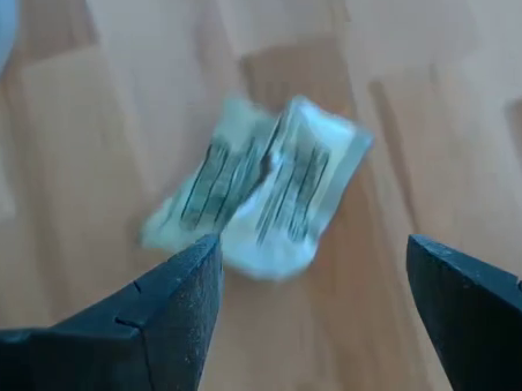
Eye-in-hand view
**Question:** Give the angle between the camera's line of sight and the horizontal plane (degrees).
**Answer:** Approx. 89 degrees.

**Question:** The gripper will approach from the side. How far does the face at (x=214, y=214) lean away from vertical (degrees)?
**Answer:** Approx. 85 degrees.

